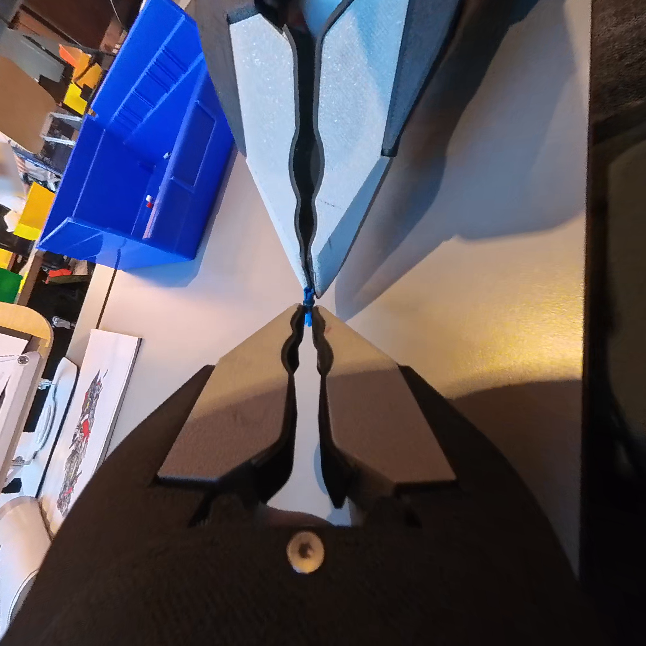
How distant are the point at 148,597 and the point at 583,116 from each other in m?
0.185

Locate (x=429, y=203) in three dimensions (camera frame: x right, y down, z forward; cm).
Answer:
(5.0, -5.7, 15.3)

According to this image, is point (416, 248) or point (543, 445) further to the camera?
point (416, 248)

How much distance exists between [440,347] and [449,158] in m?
0.092

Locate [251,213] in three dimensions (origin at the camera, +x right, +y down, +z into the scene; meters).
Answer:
(-0.062, -0.092, 0.263)

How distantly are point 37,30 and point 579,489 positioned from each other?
0.965 m

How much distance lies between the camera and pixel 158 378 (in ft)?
0.945

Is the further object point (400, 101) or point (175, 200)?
point (175, 200)

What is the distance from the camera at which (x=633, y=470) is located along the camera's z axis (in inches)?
3.37

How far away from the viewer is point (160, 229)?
0.879 ft

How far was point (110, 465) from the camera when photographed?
0.207 feet

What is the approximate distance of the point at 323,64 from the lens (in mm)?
105

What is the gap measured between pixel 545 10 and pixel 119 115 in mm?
483

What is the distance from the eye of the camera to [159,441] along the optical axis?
69 mm

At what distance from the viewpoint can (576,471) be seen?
0.302 feet

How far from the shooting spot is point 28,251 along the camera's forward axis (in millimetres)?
2769

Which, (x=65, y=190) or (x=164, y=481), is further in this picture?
(x=65, y=190)

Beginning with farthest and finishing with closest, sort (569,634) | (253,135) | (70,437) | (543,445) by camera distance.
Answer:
(70,437) → (253,135) → (543,445) → (569,634)

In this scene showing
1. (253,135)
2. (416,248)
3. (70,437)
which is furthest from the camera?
(70,437)

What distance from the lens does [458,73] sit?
16.5 cm

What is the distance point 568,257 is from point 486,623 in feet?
0.367

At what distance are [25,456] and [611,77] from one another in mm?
1479

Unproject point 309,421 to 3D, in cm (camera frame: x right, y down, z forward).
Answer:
(-0.8, 5.2, 15.9)
